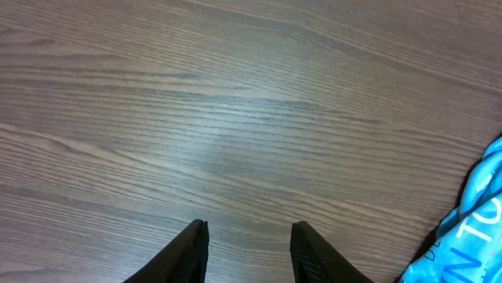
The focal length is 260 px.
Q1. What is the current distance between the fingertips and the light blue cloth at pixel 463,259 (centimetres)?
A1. 37.1 centimetres.

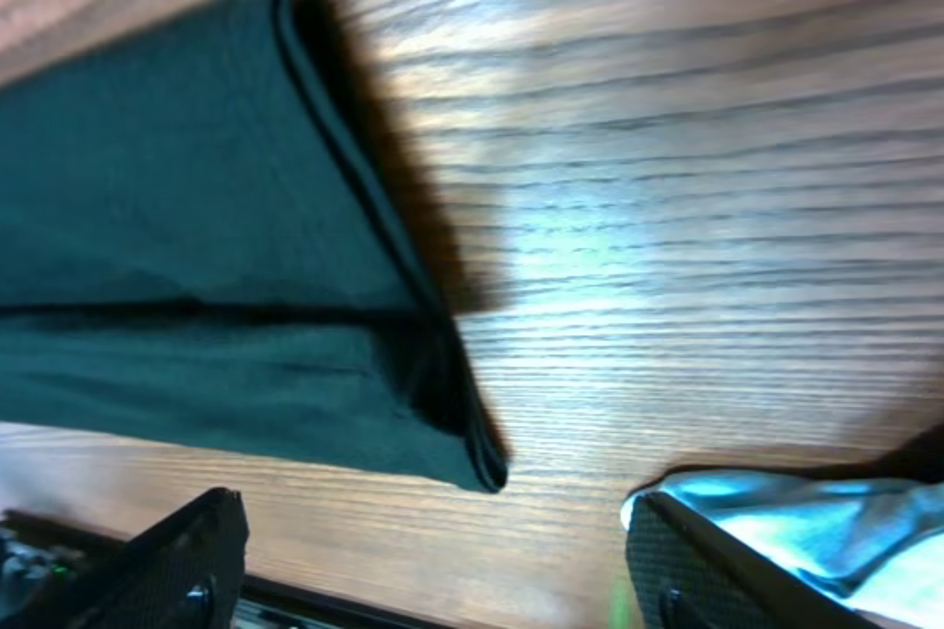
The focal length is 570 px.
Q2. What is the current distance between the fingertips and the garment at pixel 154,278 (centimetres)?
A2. 17.2 centimetres.

